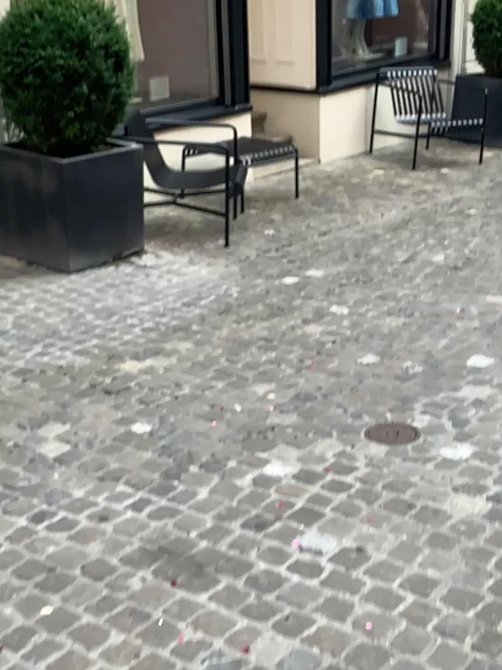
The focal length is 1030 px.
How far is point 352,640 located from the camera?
229cm

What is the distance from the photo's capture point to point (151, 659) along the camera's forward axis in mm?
2271

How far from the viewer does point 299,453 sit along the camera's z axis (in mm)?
3244

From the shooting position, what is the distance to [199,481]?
3095mm

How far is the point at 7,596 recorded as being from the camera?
8.37 ft

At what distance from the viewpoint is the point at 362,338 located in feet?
14.1

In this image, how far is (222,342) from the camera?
4.36 m

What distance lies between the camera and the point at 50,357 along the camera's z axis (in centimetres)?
429

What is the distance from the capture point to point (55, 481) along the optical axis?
3.15 metres
